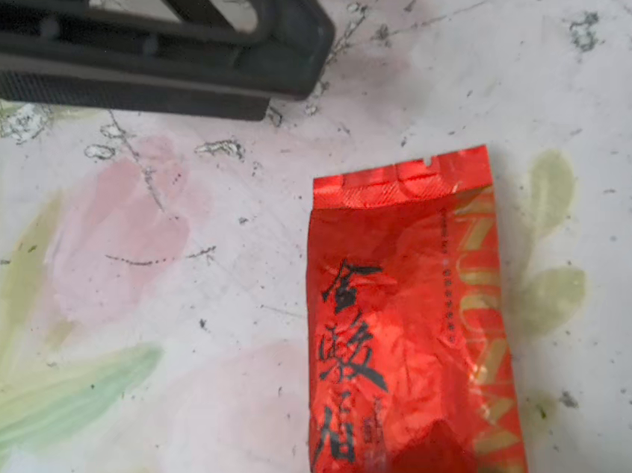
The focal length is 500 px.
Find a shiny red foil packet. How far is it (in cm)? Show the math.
Location: (416, 362)
Edge pixels: (309, 393), (513, 368)
Apparent size = √((513 - 309)² + (393 - 368)²) = 206 px
Actual size ≈ 4.9 cm
Distance = focal length · actual size / apparent size = 500 · 4.9 / 206 = 11.9 cm
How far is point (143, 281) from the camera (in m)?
0.183
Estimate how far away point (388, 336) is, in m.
0.123
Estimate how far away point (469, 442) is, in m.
0.113
